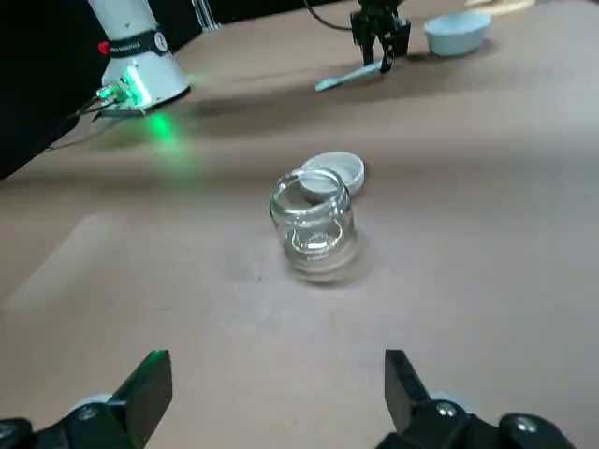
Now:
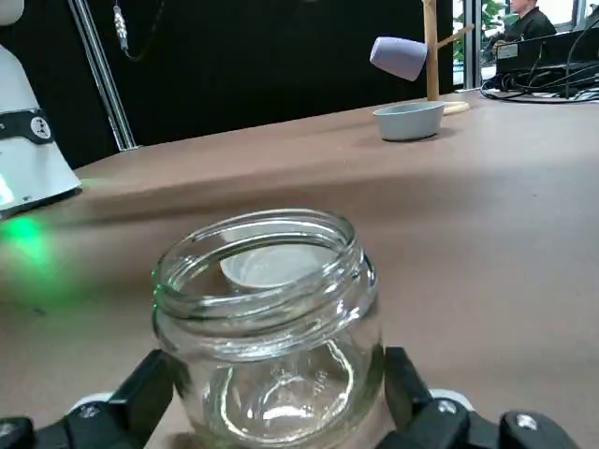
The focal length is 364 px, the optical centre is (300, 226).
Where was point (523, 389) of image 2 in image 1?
[411, 245]
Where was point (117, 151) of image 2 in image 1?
[200, 29]
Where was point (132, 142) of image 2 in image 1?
[212, 20]
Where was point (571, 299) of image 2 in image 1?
[458, 212]
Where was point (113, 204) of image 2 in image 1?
[219, 107]
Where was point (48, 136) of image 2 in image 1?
[165, 47]
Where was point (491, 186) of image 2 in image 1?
[477, 126]
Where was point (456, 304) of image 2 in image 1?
[406, 209]
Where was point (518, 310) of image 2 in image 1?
[431, 215]
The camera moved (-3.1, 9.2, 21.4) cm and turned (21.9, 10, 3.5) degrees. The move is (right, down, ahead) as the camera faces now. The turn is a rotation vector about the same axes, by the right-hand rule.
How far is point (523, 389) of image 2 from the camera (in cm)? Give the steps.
Match in image 1: (411, 245)
Lens distortion: small
Without the rotation = (411, 245) rotated by (-21.9, -10, -3.5) degrees = (356, 386)
Disparity in x = 356 - 523 = -167 px
Pixels from centre = 356 - 300 = 56 px
Depth = (focal length * move right - pixels from centre * move ahead) / disparity = (364 * (-3.1) - 56 * 21.4) / (-167) = (-1128.4 - 1198.4) / (-167) = -2326.8 / (-167) = 13.9 cm
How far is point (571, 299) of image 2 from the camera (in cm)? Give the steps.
Match in image 1: (458, 212)
Lens distortion: small
Without the rotation = (458, 212) rotated by (-21.9, -10, -3.5) degrees = (396, 345)
Disparity in x = 396 - 571 = -175 px
Pixels from centre = 396 - 300 = 96 px
Depth = (focal length * move right - pixels from centre * move ahead) / disparity = (364 * (-3.1) - 96 * 21.4) / (-175) = (-1128.4 - 2054.4) / (-175) = -3182.8 / (-175) = 18.2 cm
